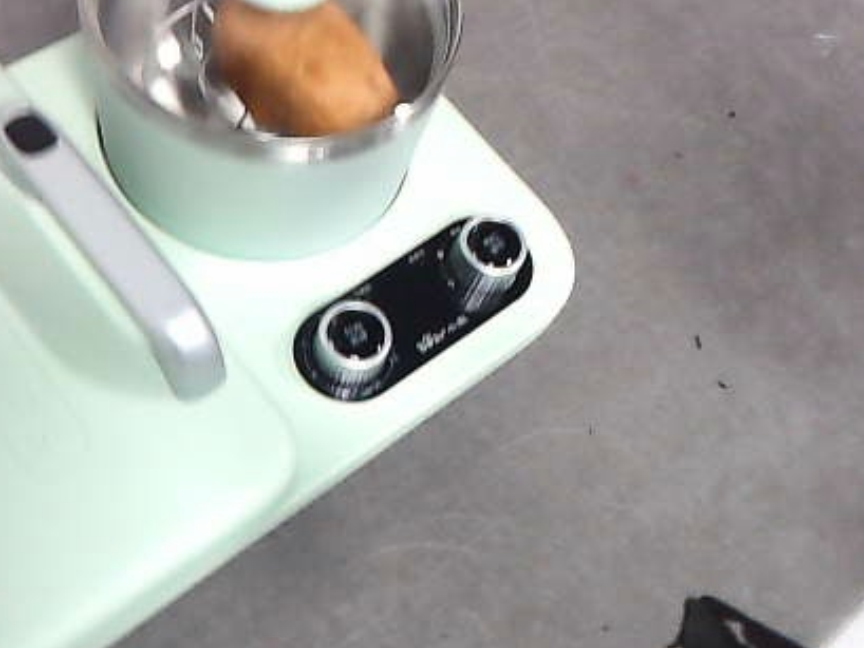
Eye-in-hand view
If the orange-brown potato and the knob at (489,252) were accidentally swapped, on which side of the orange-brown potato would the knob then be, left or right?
left

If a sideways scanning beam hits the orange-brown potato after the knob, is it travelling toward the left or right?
left

